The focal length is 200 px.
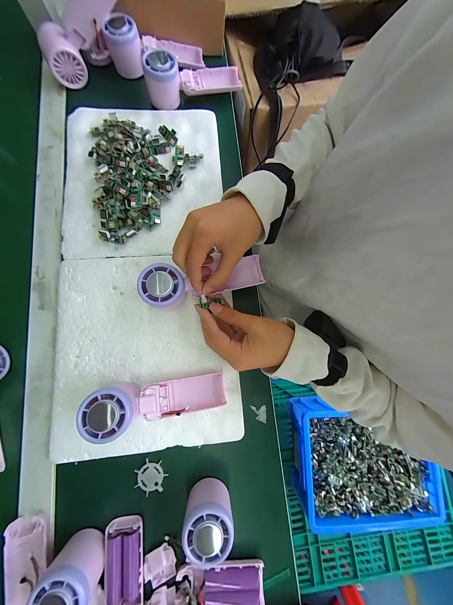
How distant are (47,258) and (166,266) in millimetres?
206

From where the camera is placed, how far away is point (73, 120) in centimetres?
34.2

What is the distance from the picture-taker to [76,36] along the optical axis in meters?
0.321

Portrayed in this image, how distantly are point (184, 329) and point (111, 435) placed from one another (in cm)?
14.4

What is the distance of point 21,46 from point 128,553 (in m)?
0.892

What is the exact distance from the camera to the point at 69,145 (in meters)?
0.343

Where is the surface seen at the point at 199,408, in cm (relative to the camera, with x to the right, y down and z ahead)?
(-3.5, 13.9, 26.8)

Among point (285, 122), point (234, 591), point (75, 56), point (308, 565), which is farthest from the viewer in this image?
point (308, 565)

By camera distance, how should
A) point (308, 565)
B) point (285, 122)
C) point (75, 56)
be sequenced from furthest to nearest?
point (308, 565) > point (285, 122) > point (75, 56)

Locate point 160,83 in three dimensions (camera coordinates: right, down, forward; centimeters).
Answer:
(-10.6, -35.3, 33.1)

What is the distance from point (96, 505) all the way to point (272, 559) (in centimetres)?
23.9

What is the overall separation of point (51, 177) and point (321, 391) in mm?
532

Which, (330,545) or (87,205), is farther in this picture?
(330,545)

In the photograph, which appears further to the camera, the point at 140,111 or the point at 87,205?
the point at 140,111

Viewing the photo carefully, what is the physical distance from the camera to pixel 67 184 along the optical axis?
327mm

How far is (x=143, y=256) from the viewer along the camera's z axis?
0.317m

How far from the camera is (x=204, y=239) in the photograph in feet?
0.727

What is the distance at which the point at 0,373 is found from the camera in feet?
0.886

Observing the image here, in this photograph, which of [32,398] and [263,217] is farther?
[32,398]

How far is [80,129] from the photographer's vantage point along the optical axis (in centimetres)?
34.2

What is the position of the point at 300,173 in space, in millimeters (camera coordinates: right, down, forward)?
(97, -170, 271)

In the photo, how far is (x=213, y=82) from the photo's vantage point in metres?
0.378

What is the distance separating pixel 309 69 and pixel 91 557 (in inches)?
33.51
